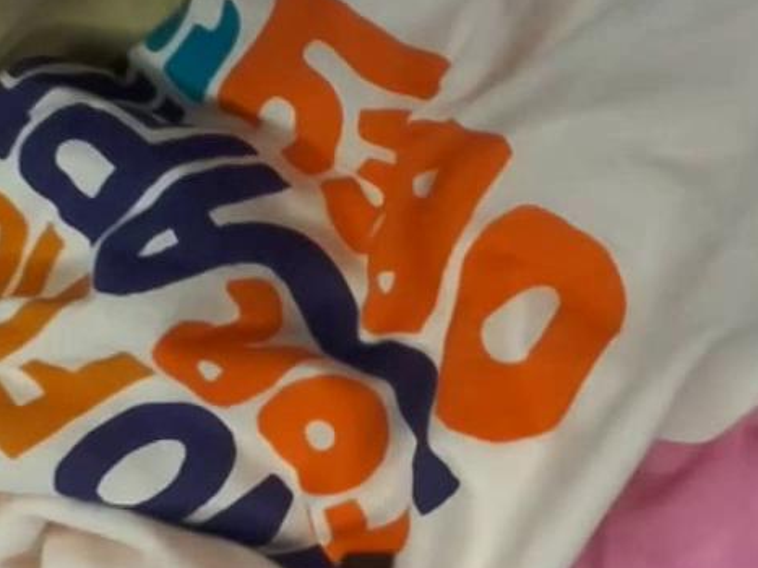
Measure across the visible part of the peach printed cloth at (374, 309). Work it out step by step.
True size: about 15.4 cm
Endpoints: (158, 30), (570, 563)
Apparent size = sqrt((570 - 158)^2 + (563 - 30)^2) = 674 px
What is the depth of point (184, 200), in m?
0.256
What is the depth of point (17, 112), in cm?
26.8
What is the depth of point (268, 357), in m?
0.254
